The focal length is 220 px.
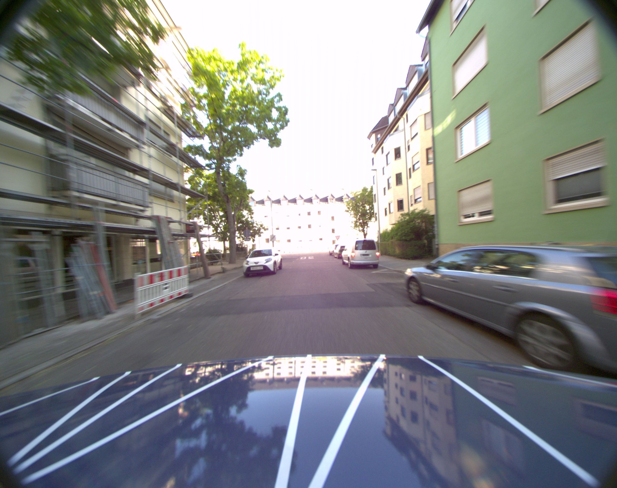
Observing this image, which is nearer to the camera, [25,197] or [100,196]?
[25,197]

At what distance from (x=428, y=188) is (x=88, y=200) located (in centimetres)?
1923

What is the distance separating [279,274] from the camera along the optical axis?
1255cm

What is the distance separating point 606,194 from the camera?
512 centimetres

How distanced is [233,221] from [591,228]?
15344 mm

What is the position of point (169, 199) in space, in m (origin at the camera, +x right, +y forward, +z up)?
(-8.11, 12.54, 2.69)

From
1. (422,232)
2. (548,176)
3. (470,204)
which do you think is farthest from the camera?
(422,232)

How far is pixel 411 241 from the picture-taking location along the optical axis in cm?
1635

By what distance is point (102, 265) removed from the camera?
237 inches

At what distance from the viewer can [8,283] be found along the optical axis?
14.0 ft

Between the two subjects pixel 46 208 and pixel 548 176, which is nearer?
pixel 46 208

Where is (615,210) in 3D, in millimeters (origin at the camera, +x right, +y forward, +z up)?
(7000, 4957, 825)

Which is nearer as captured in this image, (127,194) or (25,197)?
(25,197)

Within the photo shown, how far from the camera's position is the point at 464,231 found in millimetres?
9911

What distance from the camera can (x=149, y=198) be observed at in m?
10.8

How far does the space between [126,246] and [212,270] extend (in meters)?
6.95

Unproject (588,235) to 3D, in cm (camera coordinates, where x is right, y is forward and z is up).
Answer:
(704, 548, 27)

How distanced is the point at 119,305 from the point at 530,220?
522 inches

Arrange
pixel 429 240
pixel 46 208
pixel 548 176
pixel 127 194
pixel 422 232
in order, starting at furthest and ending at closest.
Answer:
pixel 422 232 → pixel 429 240 → pixel 127 194 → pixel 548 176 → pixel 46 208

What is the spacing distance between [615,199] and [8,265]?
43.1 ft

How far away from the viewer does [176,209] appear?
1295 centimetres

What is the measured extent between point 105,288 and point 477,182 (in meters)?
13.5

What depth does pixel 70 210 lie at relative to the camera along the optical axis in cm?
646
